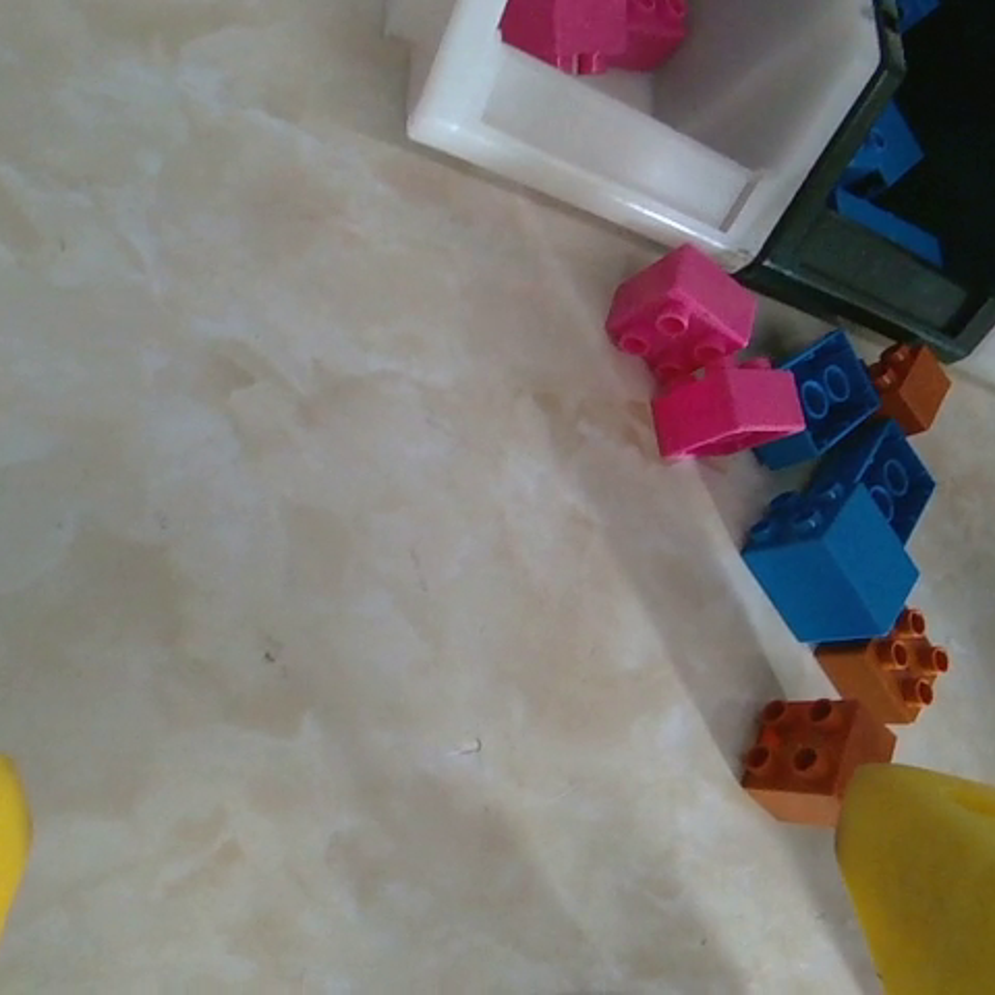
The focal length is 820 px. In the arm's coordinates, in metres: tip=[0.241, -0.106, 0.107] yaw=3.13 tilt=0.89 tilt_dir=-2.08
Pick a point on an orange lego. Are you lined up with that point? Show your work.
Orange lego: pixel (911, 382)
Where the gripper would land if it went straight down: (199, 777)
Gap right in the image ≈ 0.230 m
Gap up in the image ≈ 0.133 m
Image right, in the arm's axes = (cos(yaw), sin(yaw)) = (cos(3.13), sin(3.13)) = (-1.000, 0.012)
Image up, in the arm's axes = (-sin(yaw), cos(yaw)) = (-0.012, -1.000)
Move = gap right × image right + gap up × image up = 0.230 × (-1.000, 0.012) + 0.133 × (-0.012, -1.000) = (-0.232, -0.130) m
Goal = tip + move = (0.241, -0.106) + (-0.232, -0.130) = (0.009, -0.236) m
Length of the move = √((-0.232)² + (-0.130)²) = 0.266 m
Lined up (within 0.02 m)? 0.266 ≥ 0.02, so no
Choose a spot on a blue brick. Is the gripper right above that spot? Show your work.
Blue brick: pixel (823, 554)
Where the gripper would land if it went straight down: (199, 777)
Gap right in the image ≈ 0.175 m
Gap up in the image ≈ 0.064 m
Image right, in the arm's axes = (cos(yaw), sin(yaw)) = (cos(3.13), sin(3.13)) = (-1.000, 0.012)
Image up, in the arm's axes = (-sin(yaw), cos(yaw)) = (-0.012, -1.000)
Move = gap right × image right + gap up × image up = 0.175 × (-1.000, 0.012) + 0.064 × (-0.012, -1.000) = (-0.176, -0.062) m
Goal = tip + move = (0.241, -0.106) + (-0.176, -0.062) = (0.065, -0.168) m
Length of the move = √((-0.176)² + (-0.062)²) = 0.187 m
Lined up (within 0.02 m)? 0.187 ≥ 0.02, so no
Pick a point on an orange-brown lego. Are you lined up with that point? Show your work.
Orange-brown lego: pixel (809, 747)
Where the gripper would land if it went straight down: (199, 777)
Gap right in the image ≈ 0.166 m
Gap up in the image ≈ 0.008 m
Image right, in the arm's axes = (cos(yaw), sin(yaw)) = (cos(3.13), sin(3.13)) = (-1.000, 0.012)
Image up, in the arm's axes = (-sin(yaw), cos(yaw)) = (-0.012, -1.000)
Move = gap right × image right + gap up × image up = 0.166 × (-1.000, 0.012) + 0.008 × (-0.012, -1.000) = (-0.166, -0.006) m
Goal = tip + move = (0.241, -0.106) + (-0.166, -0.006) = (0.075, -0.112) m
Length of the move = √((-0.166)² + (-0.006)²) = 0.166 m
Lined up (within 0.02 m)? 0.166 ≥ 0.02, so no
